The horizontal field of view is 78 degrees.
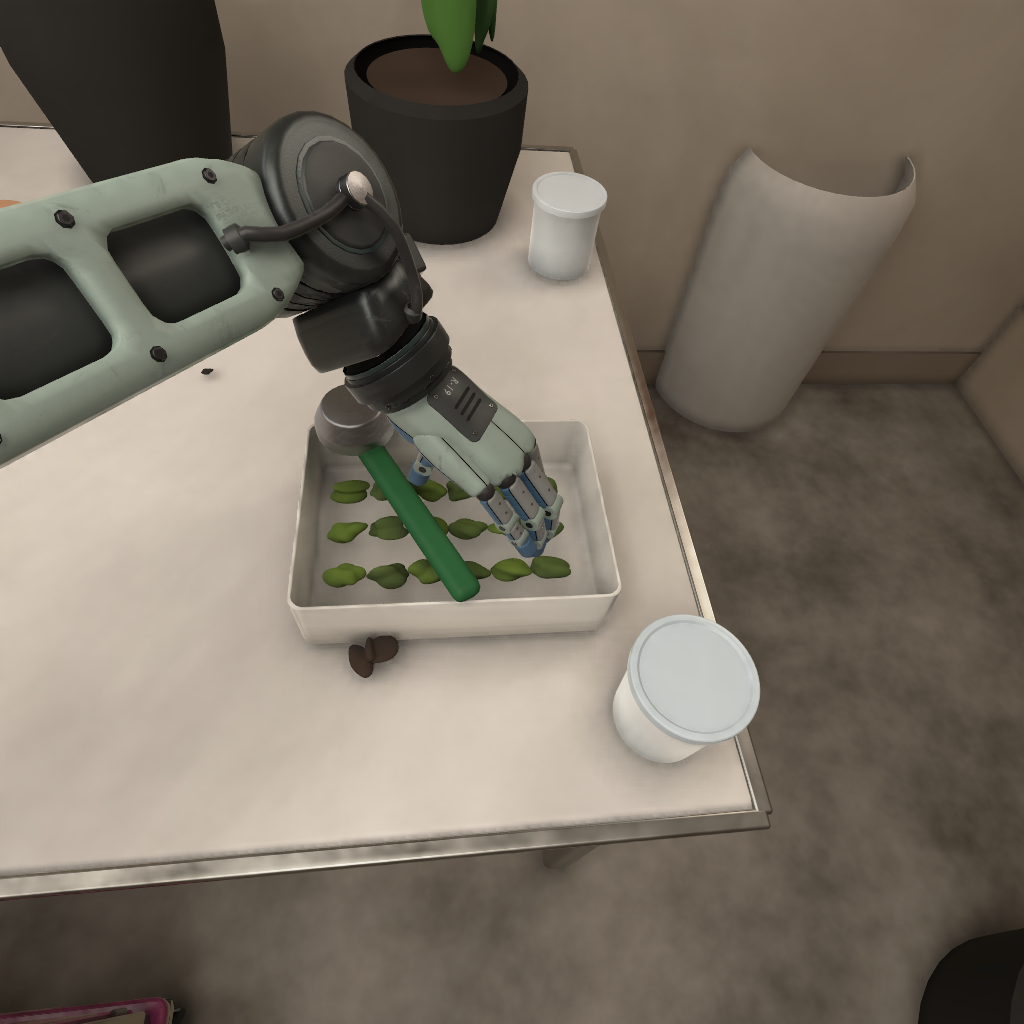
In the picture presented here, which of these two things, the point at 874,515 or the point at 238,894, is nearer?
the point at 238,894

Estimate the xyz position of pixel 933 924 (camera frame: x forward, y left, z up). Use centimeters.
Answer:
(111.3, -74.5, -72.9)

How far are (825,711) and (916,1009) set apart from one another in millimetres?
491

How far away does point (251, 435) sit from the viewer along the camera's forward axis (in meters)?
0.65

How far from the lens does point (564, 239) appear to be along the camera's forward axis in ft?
2.60

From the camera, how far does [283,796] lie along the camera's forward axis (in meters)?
0.46

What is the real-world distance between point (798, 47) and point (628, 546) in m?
1.13

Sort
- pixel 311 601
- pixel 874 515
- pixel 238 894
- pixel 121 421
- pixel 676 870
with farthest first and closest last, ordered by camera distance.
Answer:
pixel 874 515, pixel 676 870, pixel 238 894, pixel 121 421, pixel 311 601

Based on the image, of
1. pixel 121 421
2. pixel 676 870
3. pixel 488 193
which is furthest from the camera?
pixel 676 870

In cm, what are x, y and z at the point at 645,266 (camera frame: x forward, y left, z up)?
(152.2, -32.3, 59.3)

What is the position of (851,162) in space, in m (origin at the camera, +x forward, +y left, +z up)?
(1.355, -0.730, 0.752)

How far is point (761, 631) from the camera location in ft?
4.63

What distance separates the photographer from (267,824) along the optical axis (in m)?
0.45

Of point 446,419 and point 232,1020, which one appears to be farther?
point 232,1020

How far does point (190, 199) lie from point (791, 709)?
4.565 ft

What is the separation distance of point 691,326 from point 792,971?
4.434ft

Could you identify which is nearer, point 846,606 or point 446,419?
point 446,419

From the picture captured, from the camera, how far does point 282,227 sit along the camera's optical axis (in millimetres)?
259

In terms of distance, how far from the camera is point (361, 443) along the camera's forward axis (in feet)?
1.74

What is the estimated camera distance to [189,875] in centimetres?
42.8

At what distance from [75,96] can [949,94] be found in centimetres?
152.0

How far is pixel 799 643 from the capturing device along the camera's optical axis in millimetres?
1404

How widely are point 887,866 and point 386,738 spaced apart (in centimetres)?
113.9
